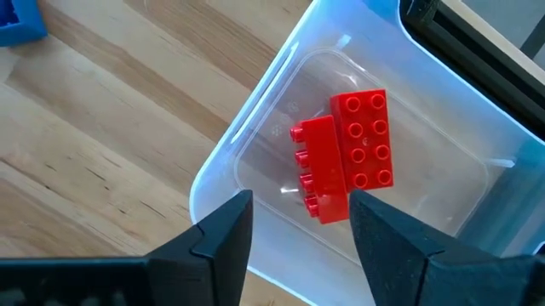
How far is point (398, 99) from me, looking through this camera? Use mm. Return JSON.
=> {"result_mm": 202}
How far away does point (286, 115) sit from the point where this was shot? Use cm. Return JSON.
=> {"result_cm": 19.7}
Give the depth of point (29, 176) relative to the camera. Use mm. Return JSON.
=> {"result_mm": 190}
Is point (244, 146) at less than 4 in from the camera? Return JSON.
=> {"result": false}
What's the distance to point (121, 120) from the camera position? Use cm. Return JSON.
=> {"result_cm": 18.8}
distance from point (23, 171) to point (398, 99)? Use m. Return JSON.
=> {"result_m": 0.271}
